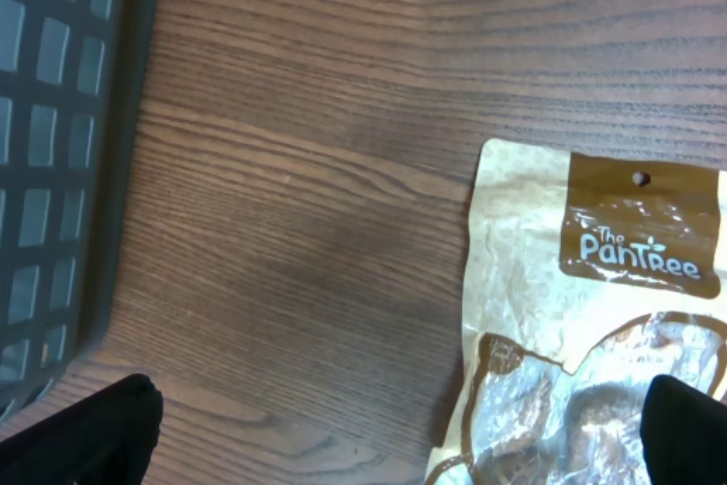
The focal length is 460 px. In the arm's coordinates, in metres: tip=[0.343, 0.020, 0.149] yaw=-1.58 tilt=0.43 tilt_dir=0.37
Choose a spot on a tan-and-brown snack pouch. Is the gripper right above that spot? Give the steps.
Tan-and-brown snack pouch: at (640, 254)
Going straight down, the gripper lands at: (439, 286)
Error right in the picture: about 0.094 m
Error up in the picture: about 0.022 m
Picture right, in the arm's axes = (cos(yaw), sin(yaw)) = (cos(-1.58), sin(-1.58)) = (-0.009, -1.000)
Picture up, in the arm's axes = (-sin(yaw), cos(yaw)) = (1.000, -0.009)
Move = error right * picture right + error up * picture up = 0.094 * (-0.009, -1.000) + 0.022 * (1.000, -0.009) = (0.021, -0.094) m
Target = tip + move = (0.343, 0.020) + (0.021, -0.094) = (0.364, -0.074) m
Length of the move = sqrt(0.021^2 + (-0.094)^2) = 0.096 m
Lined up (within 0.02 m)? 0.096 >= 0.02, so no
